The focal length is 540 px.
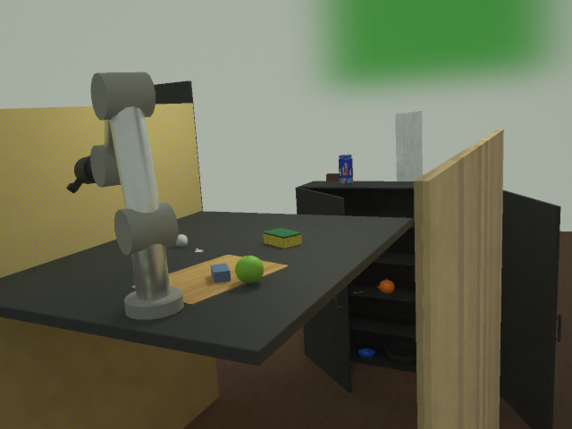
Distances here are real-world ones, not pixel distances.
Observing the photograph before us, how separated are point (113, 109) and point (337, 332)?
1.696m

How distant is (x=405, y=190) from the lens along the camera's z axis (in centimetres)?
262.6

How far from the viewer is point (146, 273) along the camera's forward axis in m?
1.065

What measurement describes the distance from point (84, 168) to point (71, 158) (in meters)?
0.408

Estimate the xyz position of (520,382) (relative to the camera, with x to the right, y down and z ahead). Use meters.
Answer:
(0.923, 0.661, 2.158)

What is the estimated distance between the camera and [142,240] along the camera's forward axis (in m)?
1.035

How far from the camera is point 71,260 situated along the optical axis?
1.566 metres

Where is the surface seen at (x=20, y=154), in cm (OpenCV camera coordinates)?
(-74.6, -16.9, 146.8)

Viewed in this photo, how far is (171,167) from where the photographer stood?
207.7 centimetres

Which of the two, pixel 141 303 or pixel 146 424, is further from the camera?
pixel 146 424

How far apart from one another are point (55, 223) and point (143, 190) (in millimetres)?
684

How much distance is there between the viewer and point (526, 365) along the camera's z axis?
82.64 inches

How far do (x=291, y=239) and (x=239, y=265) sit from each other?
0.364 metres

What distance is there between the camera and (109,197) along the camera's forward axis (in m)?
1.783

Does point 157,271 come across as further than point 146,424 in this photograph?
No

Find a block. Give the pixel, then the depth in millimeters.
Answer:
(220, 273), 1268 millimeters

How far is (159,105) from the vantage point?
6.571 feet

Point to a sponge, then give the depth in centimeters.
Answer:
(282, 238), 155.3 centimeters

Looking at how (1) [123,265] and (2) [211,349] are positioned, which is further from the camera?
(1) [123,265]
